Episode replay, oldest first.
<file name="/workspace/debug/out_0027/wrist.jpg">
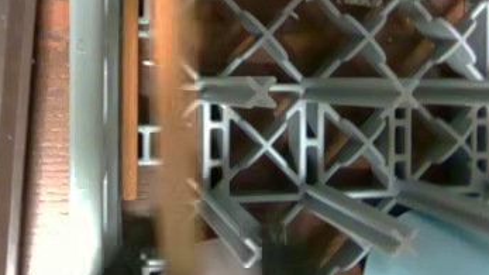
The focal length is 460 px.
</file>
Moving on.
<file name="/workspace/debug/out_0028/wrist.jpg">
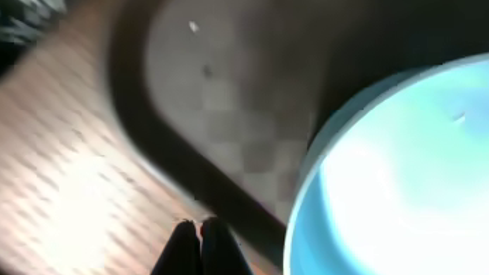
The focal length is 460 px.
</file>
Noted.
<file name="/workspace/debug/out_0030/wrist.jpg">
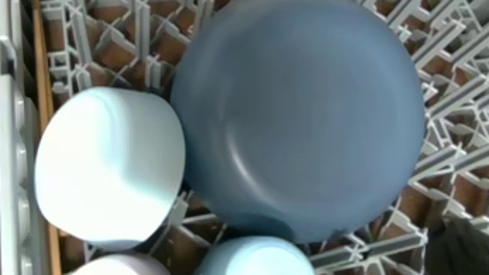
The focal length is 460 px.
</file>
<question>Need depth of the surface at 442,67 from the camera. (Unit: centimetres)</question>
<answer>48.8</answer>
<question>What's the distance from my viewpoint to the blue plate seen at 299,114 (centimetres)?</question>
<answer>31.7</answer>
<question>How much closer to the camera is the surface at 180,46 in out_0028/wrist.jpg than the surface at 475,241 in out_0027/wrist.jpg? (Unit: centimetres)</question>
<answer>4.8</answer>
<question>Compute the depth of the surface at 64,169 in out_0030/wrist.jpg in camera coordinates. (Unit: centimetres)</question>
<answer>29.6</answer>
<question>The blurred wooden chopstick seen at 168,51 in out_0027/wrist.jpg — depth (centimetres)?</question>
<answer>13.5</answer>
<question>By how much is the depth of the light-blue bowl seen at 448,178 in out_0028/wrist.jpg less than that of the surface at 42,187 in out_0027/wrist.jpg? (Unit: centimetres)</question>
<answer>3.3</answer>
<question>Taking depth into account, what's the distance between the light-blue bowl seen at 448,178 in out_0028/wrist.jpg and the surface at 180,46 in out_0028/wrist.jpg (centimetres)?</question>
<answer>11.0</answer>
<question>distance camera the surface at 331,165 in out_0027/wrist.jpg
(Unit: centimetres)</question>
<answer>24.3</answer>
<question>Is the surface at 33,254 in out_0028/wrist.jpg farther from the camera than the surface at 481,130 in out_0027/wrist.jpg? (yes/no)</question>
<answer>no</answer>
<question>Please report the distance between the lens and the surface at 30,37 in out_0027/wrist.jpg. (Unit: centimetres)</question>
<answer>20.3</answer>
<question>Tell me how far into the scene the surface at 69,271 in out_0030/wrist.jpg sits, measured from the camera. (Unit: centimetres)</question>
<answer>35.2</answer>
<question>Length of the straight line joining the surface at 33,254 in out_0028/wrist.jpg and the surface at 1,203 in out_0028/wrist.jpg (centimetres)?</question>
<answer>2.5</answer>
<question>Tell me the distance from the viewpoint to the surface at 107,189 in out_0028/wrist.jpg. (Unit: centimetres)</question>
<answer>18.2</answer>
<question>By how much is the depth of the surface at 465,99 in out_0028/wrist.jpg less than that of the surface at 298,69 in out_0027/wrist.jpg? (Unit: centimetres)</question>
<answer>7.8</answer>
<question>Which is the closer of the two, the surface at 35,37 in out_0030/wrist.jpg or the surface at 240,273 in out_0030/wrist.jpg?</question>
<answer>surface at 240,273 in out_0030/wrist.jpg</answer>
